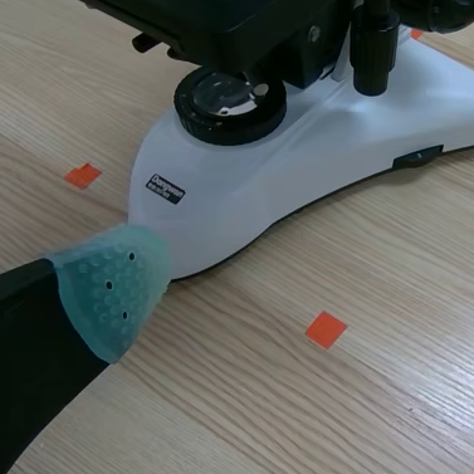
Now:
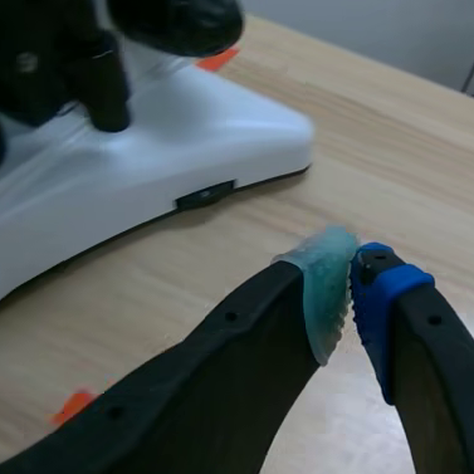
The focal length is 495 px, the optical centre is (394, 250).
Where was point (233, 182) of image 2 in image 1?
[442, 147]
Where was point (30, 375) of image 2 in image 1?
[285, 294]
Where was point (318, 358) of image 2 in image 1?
on the gripper
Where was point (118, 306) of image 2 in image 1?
[348, 246]
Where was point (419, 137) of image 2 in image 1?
out of view
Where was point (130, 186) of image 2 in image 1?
[367, 144]
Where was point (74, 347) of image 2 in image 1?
[316, 277]
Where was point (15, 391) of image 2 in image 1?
[276, 306]
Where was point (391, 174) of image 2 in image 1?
out of view
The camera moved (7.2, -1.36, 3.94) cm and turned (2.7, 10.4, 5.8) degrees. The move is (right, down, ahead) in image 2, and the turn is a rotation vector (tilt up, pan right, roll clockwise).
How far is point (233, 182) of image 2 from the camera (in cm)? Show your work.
Same point in image 1: (442, 147)
Lens distortion: small
Corrected for the turn = (442, 147) rotated by (-2.7, -10.4, -5.8) degrees = (343, 171)
Shift in x = 343 − 233 = 110 px
Pixels from centre = 343 − 394 = -51 px
Depth = (focal length × move right − pixels from centre × move ahead) ÷ shift = (495 × 7.2 − (-51) × 3.94) ÷ 110 = (3564 − (-200.94)) ÷ 110 = 3764.94 ÷ 110 = 34.2 cm
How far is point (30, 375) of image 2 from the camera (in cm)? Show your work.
Same point in image 1: (285, 294)
Lens distortion: too large to triangulate
Depth by eye ≈ 25.7 cm
